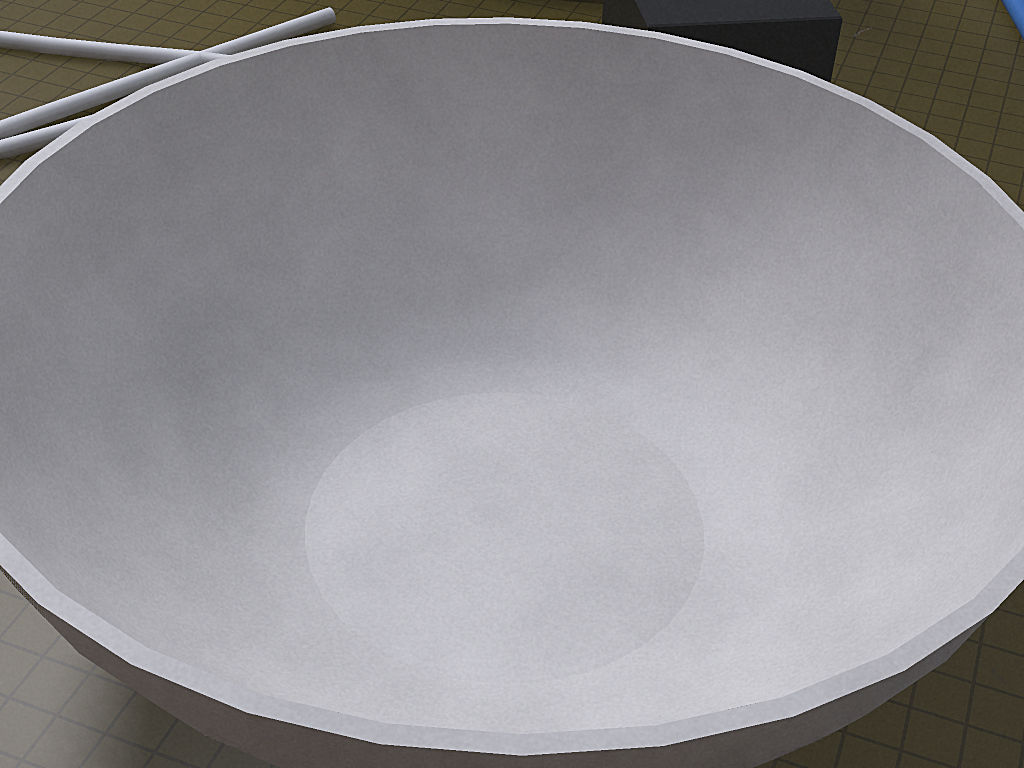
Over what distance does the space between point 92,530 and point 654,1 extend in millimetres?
198

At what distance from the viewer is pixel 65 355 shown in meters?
0.261

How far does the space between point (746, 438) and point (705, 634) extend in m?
0.052

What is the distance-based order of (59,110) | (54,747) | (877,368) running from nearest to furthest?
1. (54,747)
2. (877,368)
3. (59,110)

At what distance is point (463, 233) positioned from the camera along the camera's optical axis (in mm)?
319

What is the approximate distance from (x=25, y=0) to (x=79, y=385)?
24.4 cm

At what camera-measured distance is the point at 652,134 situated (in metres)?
0.313

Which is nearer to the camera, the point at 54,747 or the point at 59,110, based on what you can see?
the point at 54,747

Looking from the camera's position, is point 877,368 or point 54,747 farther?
point 877,368

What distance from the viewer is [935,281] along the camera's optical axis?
0.894 ft

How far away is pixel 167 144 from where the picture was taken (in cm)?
28.7

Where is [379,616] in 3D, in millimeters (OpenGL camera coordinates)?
(-24, -43, -258)

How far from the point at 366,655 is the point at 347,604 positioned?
0.043 feet

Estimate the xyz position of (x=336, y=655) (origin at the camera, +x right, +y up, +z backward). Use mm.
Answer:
(-31, -48, -249)

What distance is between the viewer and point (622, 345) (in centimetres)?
31.2

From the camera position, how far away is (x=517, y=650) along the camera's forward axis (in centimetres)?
25.3

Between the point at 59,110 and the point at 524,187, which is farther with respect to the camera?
the point at 59,110

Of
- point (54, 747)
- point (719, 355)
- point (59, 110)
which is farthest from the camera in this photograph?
point (59, 110)

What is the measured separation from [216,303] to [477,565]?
8.0cm

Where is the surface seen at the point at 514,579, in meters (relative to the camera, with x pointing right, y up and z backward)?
(0.000, -0.037, -0.266)

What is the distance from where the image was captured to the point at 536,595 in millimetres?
263

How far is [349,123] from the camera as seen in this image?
31.0cm
